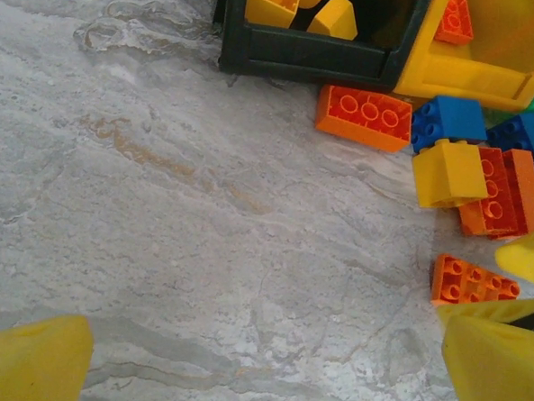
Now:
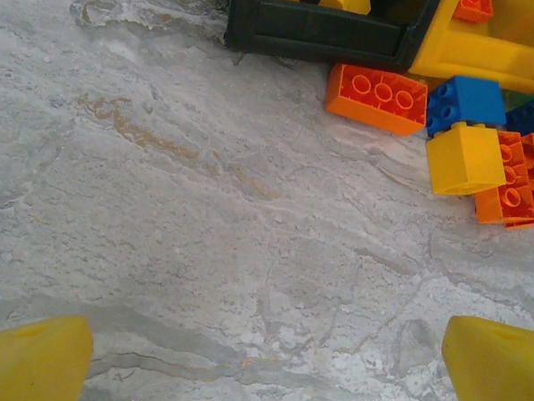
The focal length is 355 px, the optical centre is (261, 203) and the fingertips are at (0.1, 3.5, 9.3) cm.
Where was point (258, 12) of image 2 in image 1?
[250, 38]
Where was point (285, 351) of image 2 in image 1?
[278, 360]
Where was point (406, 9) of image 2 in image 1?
[389, 34]
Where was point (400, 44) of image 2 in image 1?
[384, 67]
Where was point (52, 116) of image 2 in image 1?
[55, 136]
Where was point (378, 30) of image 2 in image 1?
[363, 54]
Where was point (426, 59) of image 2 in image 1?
[409, 81]
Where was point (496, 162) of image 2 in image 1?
[478, 176]
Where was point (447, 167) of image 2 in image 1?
[432, 181]
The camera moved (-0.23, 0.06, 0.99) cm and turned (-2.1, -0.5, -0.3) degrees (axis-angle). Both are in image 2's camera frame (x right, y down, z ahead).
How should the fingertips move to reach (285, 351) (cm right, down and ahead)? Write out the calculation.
In image 1: (278, 360)
Lens distortion: small
With the camera's turn undone = (278, 360) rotated by (2.1, 0.5, 0.3) degrees = (280, 345)
Shift in y = 345 - 351 = -6 px, too small to triangulate
Depth ≈ 19.7 cm
Right of the camera = (x - centre x) * depth / focal length = (285 - 261) * 19.7 / 355 = 1.3 cm
Down from the camera = (y - centre y) * depth / focal length = (351 - 203) * 19.7 / 355 = 8.2 cm
Offset = (right, down, depth) - fingertips = (1.3, 8.2, 19.7) - (0.1, 3.5, 9.3) = (1.2, 4.7, 10.4) cm
Between the fingers? no
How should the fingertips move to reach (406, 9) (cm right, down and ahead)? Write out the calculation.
In image 1: (389, 34)
Lens distortion: small
With the camera's turn undone = (389, 34) rotated by (2.1, 0.5, 0.3) degrees = (396, 18)
Shift in x = 396 - 406 = -10 px
Pixels from centre = 396 - 261 = 135 px
Depth = (focal length * move right - pixels from centre * move ahead) / shift = (355 * (-0.23) - 135 * 0.99) / (-10) = (-81.65 - 133.65) / (-10) = -215.3 / (-10) = 21.5 cm
Right of the camera ≈ 8.9 cm
Down from the camera ≈ -11.9 cm
Offset = (right, down, depth) - fingertips = (8.9, -11.9, 21.5) - (0.1, 3.5, 9.3) = (8.8, -15.4, 12.2) cm
Between the fingers? no
